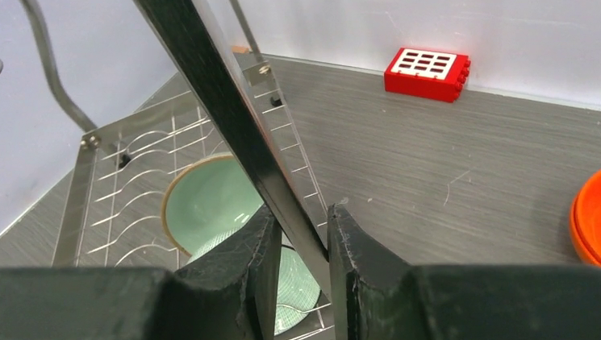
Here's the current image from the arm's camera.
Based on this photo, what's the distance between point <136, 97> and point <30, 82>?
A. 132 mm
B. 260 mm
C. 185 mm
C

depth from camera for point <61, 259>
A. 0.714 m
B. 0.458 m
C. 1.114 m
B

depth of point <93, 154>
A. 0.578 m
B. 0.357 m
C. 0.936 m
A

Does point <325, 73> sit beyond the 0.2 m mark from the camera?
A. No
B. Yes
B

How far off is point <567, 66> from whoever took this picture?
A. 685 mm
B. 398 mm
B

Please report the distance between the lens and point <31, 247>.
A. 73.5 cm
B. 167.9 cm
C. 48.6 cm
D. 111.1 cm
C

